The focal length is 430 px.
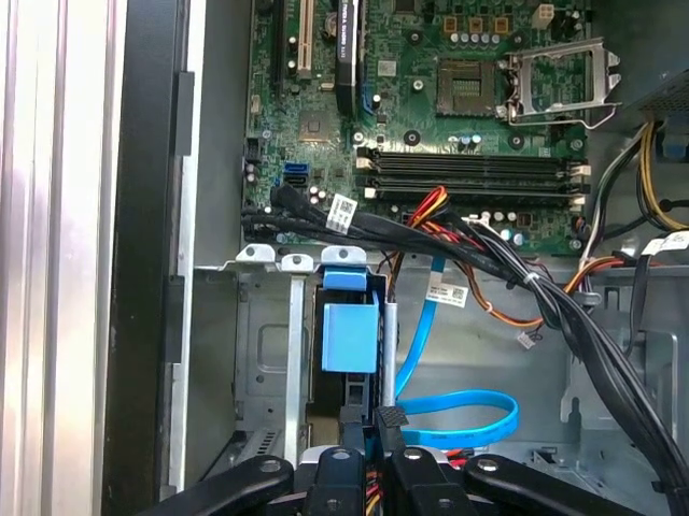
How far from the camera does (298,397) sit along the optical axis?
168mm

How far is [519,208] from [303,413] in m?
0.218

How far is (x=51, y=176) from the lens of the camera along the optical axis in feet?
1.093

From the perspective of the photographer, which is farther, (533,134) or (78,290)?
(78,290)

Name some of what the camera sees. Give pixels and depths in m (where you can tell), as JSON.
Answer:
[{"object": "motherboard", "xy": [430, 97], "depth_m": 0.310}, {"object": "flat blue wire", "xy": [463, 439]}]

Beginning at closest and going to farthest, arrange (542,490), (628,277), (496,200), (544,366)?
(542,490)
(628,277)
(496,200)
(544,366)

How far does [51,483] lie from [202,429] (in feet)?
0.626

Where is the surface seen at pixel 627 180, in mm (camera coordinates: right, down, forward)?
(208, -61, 309)

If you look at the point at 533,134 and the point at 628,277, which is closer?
the point at 628,277

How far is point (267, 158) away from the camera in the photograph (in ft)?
1.016

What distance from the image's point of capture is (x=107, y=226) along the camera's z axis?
0.331 meters

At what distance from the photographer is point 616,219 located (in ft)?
1.020

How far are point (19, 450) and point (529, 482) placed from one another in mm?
383

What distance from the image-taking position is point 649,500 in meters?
0.234

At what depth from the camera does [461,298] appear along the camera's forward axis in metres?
0.262

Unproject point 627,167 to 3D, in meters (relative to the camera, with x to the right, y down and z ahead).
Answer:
(0.207, -0.070, 0.307)

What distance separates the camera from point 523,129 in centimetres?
30.7

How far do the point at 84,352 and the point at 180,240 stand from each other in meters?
0.235
